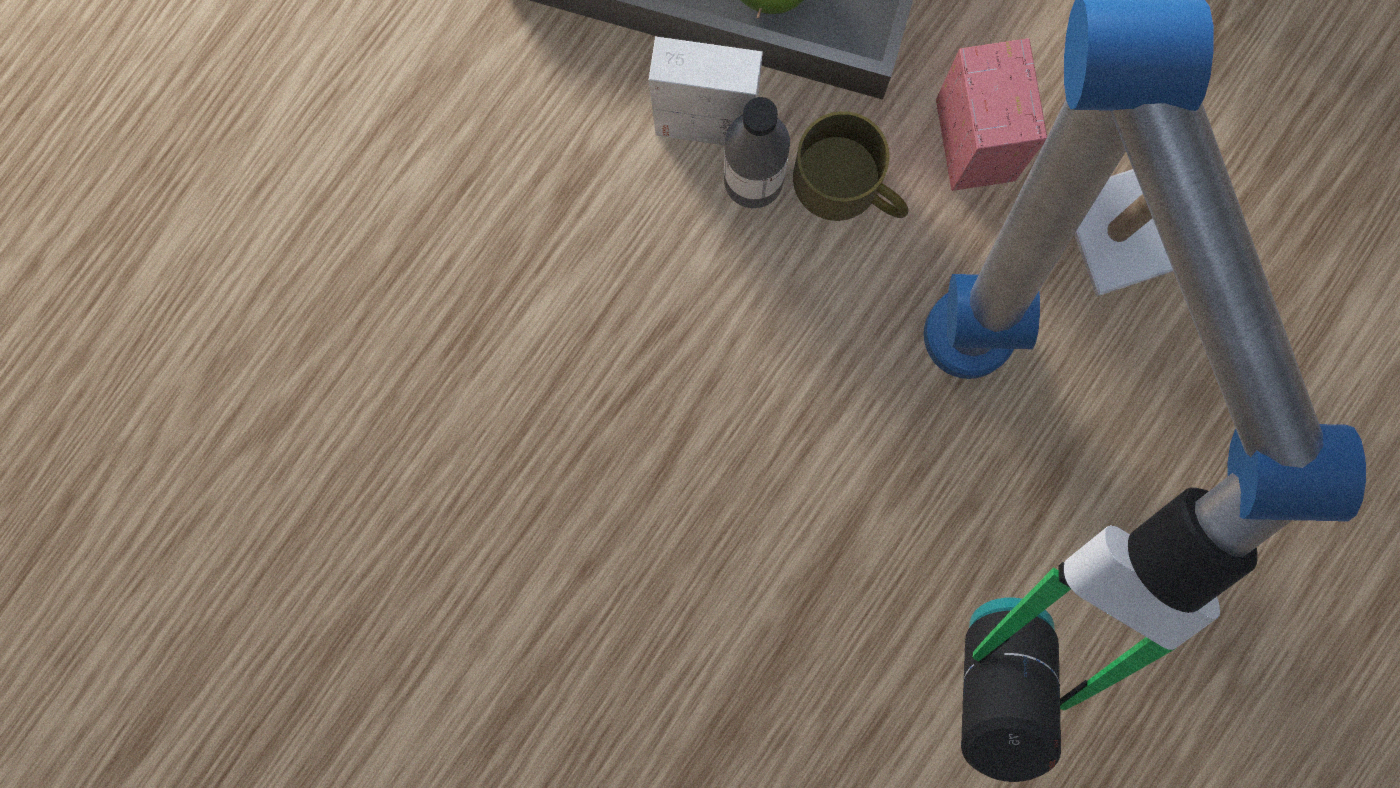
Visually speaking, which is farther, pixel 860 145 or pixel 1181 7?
pixel 860 145

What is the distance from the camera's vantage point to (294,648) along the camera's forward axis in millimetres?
1588

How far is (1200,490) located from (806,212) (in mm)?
569

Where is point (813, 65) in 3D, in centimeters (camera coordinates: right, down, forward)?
(11.1, -32.2, 160.3)

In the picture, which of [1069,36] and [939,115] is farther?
[939,115]

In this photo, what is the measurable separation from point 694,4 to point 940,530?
22.96 inches

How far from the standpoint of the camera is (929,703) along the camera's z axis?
5.176 ft

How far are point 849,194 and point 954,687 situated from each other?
0.49m

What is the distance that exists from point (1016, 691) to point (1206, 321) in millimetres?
357

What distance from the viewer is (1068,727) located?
1.57 meters

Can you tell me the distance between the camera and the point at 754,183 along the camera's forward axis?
1531mm

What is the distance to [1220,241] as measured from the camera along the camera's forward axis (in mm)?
1016

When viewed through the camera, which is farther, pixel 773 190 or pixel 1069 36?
pixel 773 190

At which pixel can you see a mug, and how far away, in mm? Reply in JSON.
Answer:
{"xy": [844, 168], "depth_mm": 1633}

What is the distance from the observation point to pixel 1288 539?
159.3cm

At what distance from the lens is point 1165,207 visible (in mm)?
1011

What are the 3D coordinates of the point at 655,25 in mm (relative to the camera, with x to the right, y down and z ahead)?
(-44, -366, 1622)

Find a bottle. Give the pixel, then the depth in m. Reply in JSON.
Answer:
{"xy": [756, 155], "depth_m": 1.469}

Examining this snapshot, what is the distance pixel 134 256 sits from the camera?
5.357 ft
